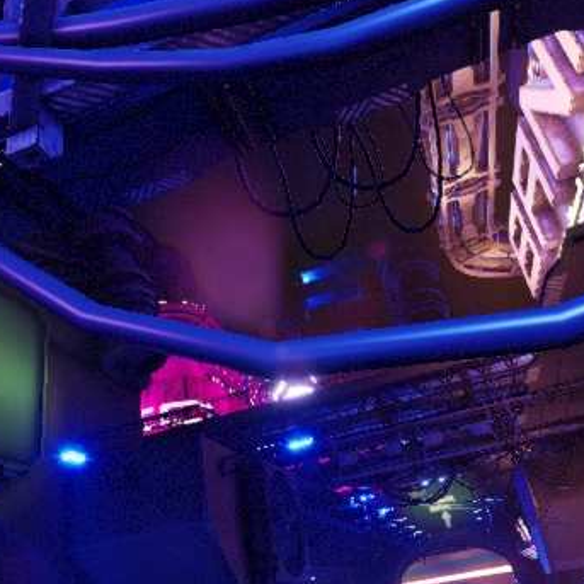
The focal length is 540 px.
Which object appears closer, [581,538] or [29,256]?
[29,256]

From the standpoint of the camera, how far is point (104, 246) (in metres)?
22.2

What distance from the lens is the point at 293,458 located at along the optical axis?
32.8 m

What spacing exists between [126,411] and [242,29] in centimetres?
2167

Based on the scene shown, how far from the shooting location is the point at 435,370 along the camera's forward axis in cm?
3046

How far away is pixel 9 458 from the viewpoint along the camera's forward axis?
580 inches

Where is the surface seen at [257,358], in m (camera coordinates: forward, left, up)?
(1.77, 0.11, -0.23)

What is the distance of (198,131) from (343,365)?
8859mm

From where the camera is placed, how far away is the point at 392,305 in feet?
247

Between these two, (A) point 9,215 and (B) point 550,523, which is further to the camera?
(B) point 550,523

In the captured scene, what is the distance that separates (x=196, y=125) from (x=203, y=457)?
10594 mm

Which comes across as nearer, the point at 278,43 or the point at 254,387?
the point at 278,43

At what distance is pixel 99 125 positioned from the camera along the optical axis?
936cm

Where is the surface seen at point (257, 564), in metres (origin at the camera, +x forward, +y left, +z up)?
(17.18, 1.15, -9.05)

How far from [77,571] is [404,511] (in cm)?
5215

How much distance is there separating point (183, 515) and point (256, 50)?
635 inches

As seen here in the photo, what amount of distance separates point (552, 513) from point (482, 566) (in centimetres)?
5155

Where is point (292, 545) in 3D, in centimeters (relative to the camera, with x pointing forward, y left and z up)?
(1984, 3, -968)

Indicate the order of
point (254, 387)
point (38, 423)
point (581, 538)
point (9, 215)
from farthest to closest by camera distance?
point (254, 387) → point (581, 538) → point (38, 423) → point (9, 215)

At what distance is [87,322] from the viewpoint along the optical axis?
2073 millimetres

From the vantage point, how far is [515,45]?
30.7ft

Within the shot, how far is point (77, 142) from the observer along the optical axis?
31.4 ft

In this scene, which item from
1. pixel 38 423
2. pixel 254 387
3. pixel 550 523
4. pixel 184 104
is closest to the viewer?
pixel 184 104
